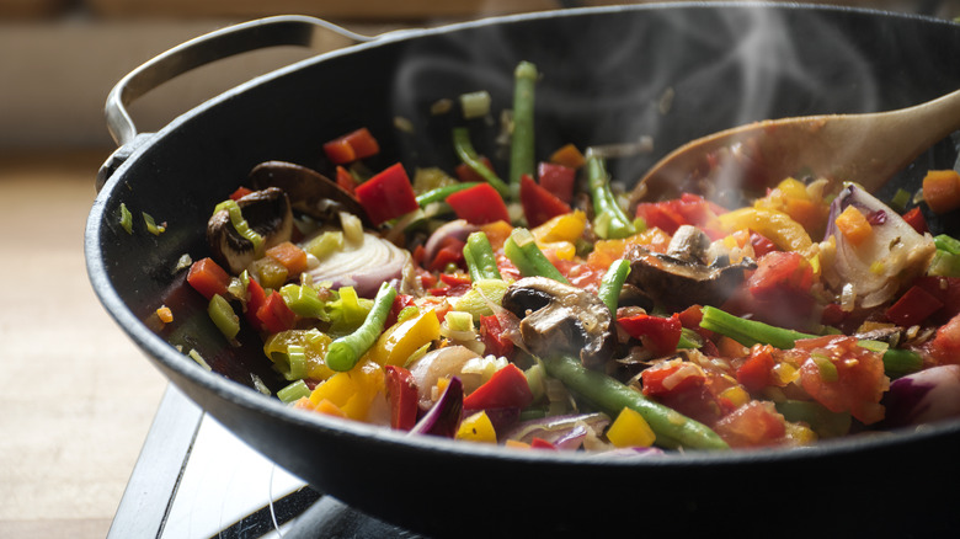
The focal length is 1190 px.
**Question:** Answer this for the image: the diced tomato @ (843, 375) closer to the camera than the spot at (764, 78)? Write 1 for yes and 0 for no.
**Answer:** 1

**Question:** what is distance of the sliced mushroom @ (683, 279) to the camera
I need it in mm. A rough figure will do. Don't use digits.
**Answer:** three hundred fifty-five millimetres

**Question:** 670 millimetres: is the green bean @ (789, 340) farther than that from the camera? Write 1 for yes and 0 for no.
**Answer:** 0

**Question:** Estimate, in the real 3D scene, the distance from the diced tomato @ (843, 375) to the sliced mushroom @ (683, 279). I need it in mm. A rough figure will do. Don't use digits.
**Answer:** fifty-seven millimetres

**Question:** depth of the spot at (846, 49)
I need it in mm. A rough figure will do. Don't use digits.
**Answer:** four hundred thirty-two millimetres

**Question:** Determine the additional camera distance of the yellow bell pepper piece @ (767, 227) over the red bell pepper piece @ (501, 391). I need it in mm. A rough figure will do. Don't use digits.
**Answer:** seventy-two millimetres

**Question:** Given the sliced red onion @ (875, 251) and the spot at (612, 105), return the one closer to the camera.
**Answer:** the sliced red onion @ (875, 251)

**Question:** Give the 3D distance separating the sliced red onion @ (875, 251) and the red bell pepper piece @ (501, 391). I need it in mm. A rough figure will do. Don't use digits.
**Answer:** one hundred twenty-nine millimetres

